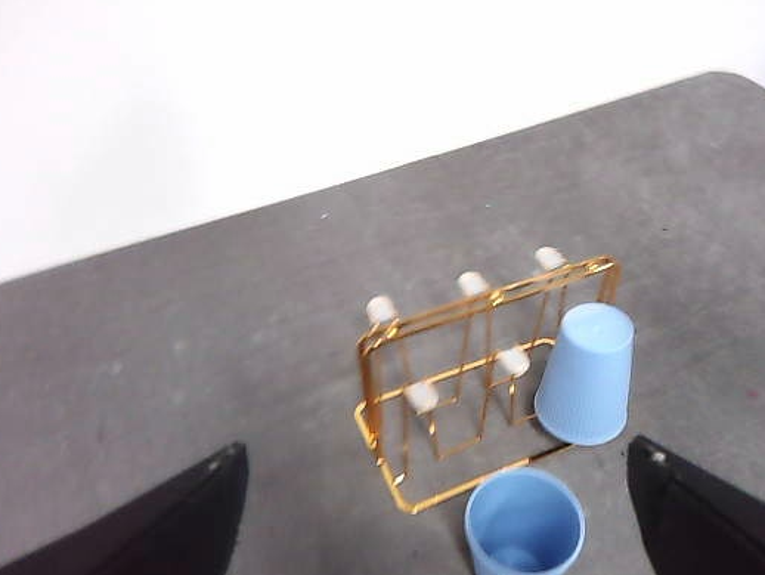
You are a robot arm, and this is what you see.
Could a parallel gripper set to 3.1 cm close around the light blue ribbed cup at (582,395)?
no

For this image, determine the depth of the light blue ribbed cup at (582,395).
~56.6 cm

